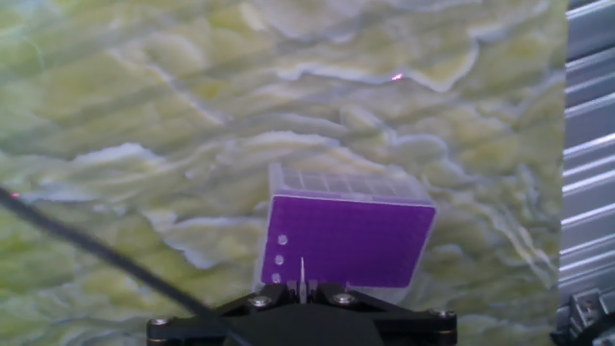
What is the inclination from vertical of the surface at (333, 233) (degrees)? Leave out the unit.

89

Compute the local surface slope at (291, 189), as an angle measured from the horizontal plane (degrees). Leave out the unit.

84

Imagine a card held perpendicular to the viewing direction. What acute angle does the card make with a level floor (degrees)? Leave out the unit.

32

